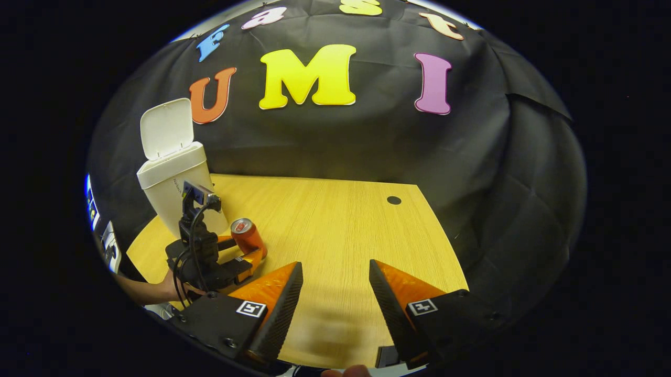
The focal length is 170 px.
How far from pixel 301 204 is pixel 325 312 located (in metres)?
0.389

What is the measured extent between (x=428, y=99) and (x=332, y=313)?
2.435ft

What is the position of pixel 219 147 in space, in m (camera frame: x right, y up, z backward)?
(-0.536, 0.240, -0.602)

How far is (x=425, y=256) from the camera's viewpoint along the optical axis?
36.1 cm

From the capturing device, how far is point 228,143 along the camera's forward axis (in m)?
0.589

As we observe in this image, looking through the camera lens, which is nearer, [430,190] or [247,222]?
[247,222]

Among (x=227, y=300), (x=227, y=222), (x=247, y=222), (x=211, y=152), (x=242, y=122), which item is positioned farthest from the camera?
(x=211, y=152)

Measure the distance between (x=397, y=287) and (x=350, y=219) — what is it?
406 millimetres

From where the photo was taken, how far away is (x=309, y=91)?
46.2 centimetres

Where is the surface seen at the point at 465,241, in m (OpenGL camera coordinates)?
(0.761, -0.315, -0.733)

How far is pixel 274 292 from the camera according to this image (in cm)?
8.9

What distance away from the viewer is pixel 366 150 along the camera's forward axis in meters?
0.593

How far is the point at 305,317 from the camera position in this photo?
231 mm

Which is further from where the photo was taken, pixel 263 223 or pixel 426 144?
pixel 426 144

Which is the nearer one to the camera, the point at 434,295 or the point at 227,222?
the point at 434,295

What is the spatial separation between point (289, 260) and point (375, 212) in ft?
1.028

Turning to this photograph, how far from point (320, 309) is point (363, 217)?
12.86 inches

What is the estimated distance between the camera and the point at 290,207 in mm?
539

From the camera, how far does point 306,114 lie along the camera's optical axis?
1.691 feet

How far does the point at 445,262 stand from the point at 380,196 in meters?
0.357

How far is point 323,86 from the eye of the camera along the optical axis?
1.475ft

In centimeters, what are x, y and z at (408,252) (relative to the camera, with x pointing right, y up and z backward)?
(18.4, -17.1, -38.0)

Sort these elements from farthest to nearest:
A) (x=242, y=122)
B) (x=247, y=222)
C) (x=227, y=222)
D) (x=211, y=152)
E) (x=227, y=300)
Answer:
(x=211, y=152) > (x=242, y=122) > (x=227, y=222) > (x=247, y=222) > (x=227, y=300)
